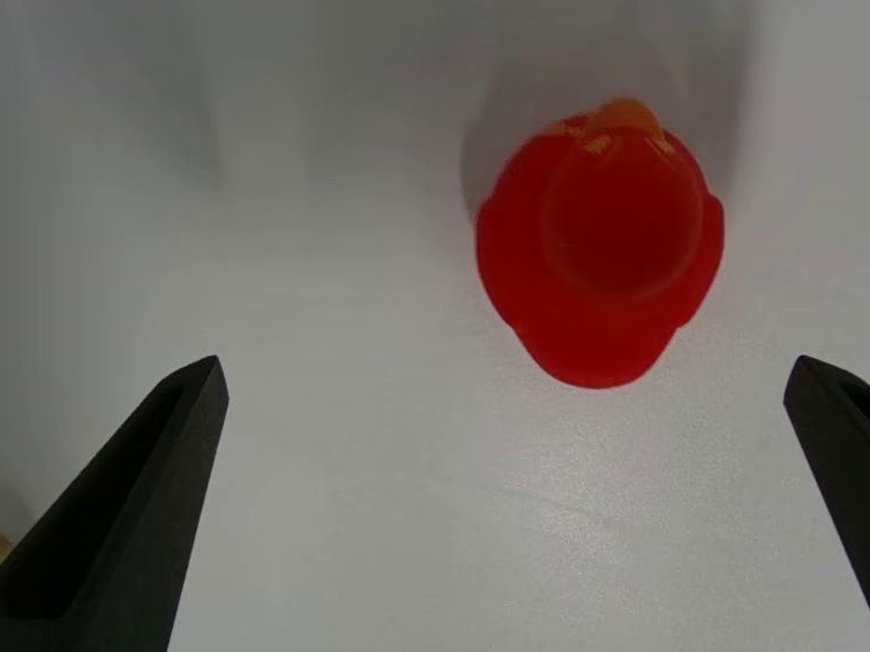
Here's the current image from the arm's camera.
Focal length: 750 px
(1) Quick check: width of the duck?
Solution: Around 1.8 in across.
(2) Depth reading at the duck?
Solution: Close to 4.7 in.
